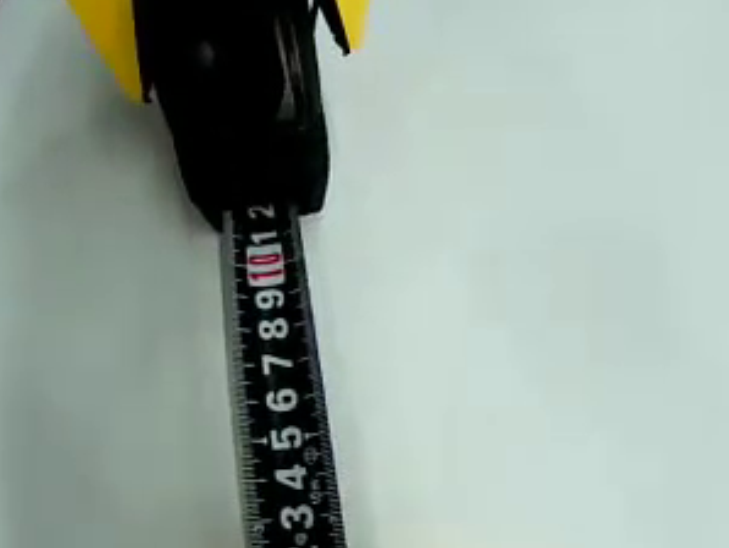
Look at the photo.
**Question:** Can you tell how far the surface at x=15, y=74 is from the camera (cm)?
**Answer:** around 21.4 cm

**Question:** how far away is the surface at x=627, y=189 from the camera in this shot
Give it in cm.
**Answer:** around 17.3 cm

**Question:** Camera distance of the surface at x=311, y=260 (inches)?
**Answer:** around 6.2 in

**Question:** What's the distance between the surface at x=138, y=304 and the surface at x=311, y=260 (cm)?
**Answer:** around 5.6 cm

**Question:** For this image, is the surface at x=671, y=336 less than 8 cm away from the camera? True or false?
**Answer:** false

